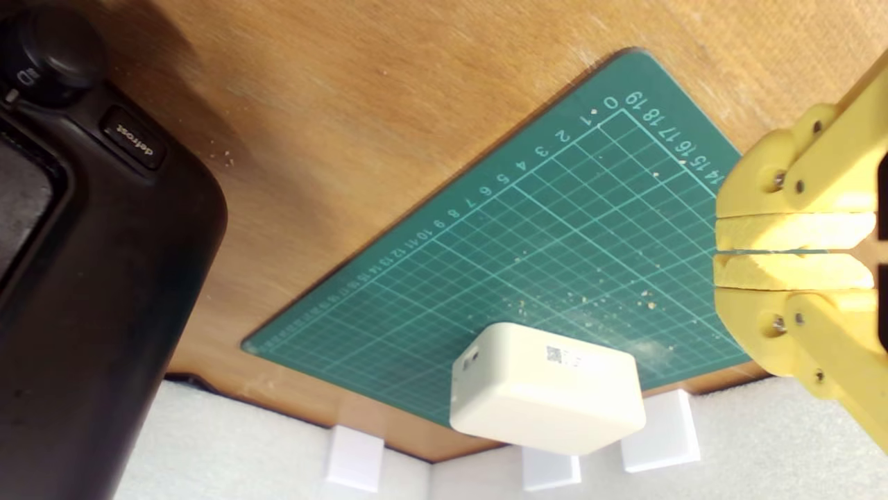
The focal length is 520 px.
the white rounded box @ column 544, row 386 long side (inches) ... 6
